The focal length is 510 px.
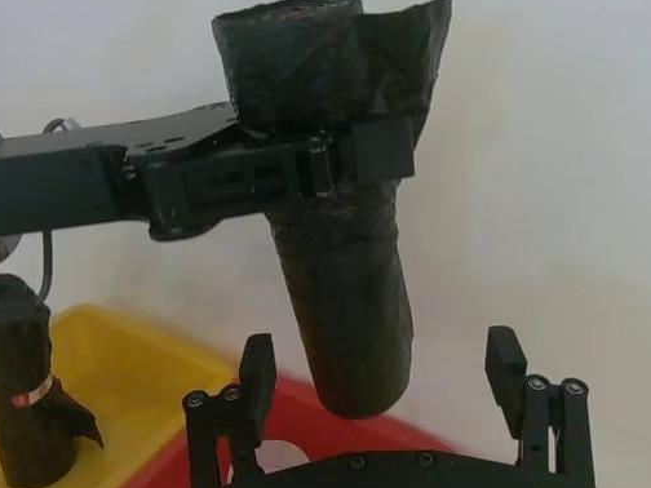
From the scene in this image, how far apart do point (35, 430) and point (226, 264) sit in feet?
0.56

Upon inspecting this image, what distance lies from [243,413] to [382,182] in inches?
3.05

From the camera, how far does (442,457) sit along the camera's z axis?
4.42 inches

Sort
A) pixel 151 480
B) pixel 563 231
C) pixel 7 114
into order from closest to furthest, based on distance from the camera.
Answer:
pixel 563 231, pixel 151 480, pixel 7 114

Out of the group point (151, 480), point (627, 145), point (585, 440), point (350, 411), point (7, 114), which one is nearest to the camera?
point (585, 440)

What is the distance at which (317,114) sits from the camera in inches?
5.53

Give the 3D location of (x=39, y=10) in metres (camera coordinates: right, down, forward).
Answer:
(-0.220, -0.180, 0.401)

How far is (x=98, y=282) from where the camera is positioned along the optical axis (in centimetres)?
49.5

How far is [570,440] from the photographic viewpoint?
12.4 cm

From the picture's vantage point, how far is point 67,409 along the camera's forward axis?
0.38 m

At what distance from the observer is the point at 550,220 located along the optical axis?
26.3cm

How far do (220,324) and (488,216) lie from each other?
0.815 ft

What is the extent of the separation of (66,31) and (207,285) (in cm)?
22.2

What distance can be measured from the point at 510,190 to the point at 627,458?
7.01 inches

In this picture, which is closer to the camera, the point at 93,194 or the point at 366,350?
the point at 93,194

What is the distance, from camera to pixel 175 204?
0.14m

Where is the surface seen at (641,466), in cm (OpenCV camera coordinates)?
(18.7, 13.2, 28.8)

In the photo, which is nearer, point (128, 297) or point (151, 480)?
point (151, 480)

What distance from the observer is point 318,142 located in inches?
5.44

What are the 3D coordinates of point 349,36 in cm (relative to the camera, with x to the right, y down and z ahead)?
(0.6, -5.4, 13.1)

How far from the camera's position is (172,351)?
42.3cm

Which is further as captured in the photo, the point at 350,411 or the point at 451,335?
the point at 451,335

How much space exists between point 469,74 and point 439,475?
0.21 metres
